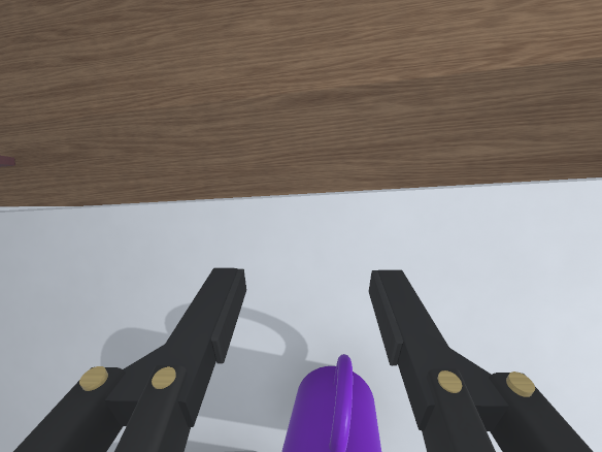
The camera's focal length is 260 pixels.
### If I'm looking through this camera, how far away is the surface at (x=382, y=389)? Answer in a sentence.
That's 0.225 meters.

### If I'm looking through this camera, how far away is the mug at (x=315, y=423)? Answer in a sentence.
That's 0.172 meters.

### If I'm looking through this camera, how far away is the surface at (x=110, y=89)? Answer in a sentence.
That's 1.205 meters.

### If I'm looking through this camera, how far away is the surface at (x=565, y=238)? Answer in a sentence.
That's 0.193 meters.

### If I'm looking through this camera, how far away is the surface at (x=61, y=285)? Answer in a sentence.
That's 0.274 meters.

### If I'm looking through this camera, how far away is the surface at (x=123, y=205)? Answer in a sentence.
That's 0.255 meters.

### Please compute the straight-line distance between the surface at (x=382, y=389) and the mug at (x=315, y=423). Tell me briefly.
About 0.083 meters, straight-line.

